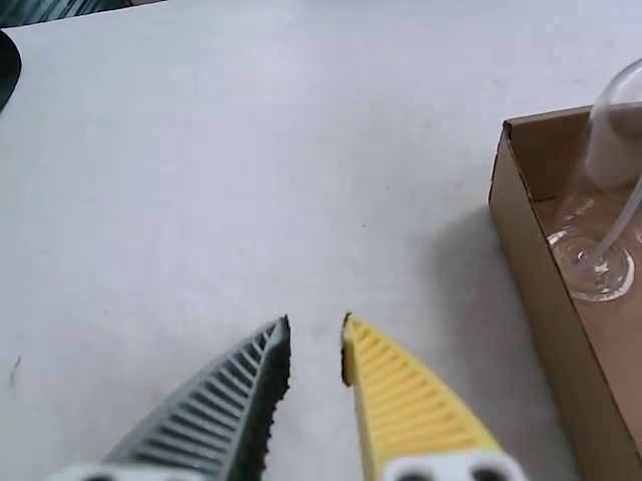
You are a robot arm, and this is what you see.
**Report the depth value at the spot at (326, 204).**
25.4 centimetres.

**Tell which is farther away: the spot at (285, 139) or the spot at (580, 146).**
The spot at (285, 139).

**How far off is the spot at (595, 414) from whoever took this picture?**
14.4 centimetres.

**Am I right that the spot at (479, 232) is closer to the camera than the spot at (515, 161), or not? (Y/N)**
N.

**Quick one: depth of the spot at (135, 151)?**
30.3 centimetres.

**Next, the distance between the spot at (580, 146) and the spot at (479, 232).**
5.8 centimetres.

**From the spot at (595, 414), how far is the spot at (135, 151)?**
28.8 centimetres.

